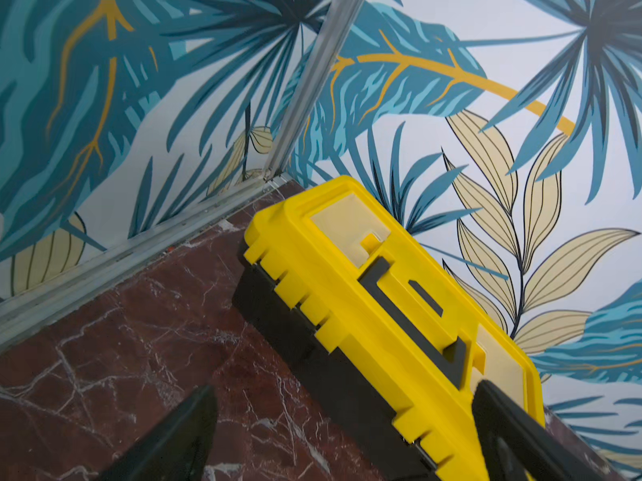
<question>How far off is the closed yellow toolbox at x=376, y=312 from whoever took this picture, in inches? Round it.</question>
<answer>9</answer>
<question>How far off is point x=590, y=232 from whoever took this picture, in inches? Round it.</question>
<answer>17</answer>
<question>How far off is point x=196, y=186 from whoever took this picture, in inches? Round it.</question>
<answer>18</answer>
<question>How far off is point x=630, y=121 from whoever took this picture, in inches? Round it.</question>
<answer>14</answer>
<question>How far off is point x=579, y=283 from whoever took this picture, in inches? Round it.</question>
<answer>18</answer>
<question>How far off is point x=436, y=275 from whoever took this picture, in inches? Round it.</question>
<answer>13</answer>
